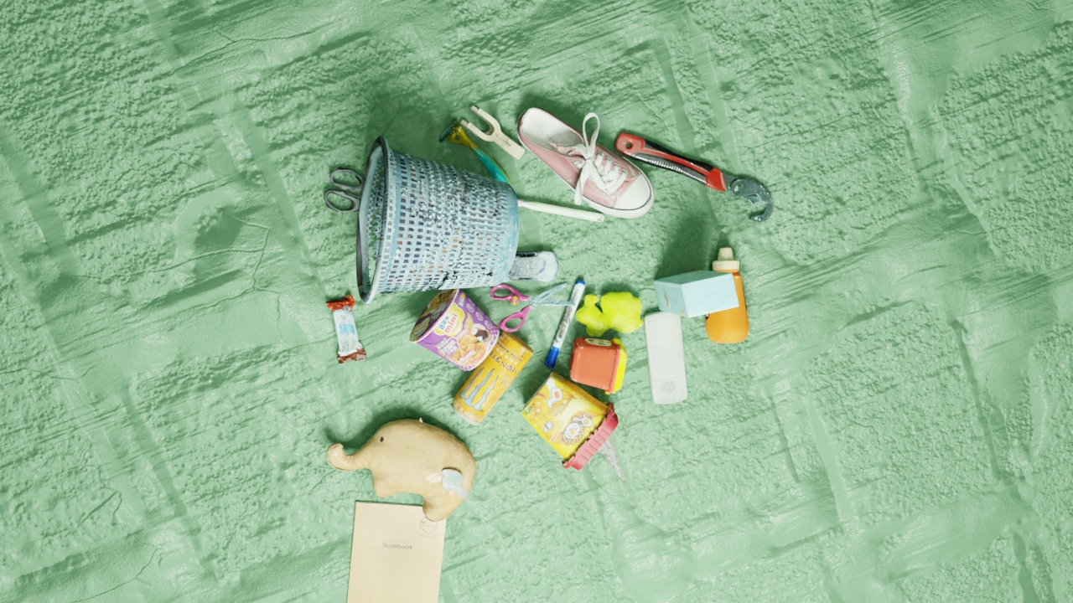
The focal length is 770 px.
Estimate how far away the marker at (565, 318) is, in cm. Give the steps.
Edges: (582, 279), (548, 368)
Physical size parallel to the image plane ≈ 14.9 cm
Apparent size = √((582 − 548)² + (368 − 279)²) = 95 px
Depth = focal length × physical size / apparent size = 770 × 14.9 / 95 = 120.8 cm
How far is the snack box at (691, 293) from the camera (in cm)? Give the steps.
Edges: (657, 303), (735, 285)
Physical size parallel to the image plane ≈ 11.7 cm
Apparent size = √((735 − 657)² + (303 − 285)²) = 80 px
Depth = focal length × physical size / apparent size = 770 × 11.7 / 80 = 112.6 cm
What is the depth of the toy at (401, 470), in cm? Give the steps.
Edges: (328, 447), (459, 505)
Physical size parallel to the image plane ≈ 22.1 cm
Apparent size = √((459 − 328)² + (505 − 447)²) = 143 px
Depth = focal length × physical size / apparent size = 770 × 22.1 / 143 = 119.0 cm
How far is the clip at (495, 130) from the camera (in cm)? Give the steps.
Edges: (462, 119), (520, 158)
Physical size parallel to the image plane ≈ 10.2 cm
Apparent size = √((520 − 462)² + (158 − 119)²) = 70 px
Depth = focal length × physical size / apparent size = 770 × 10.2 / 70 = 112.2 cm
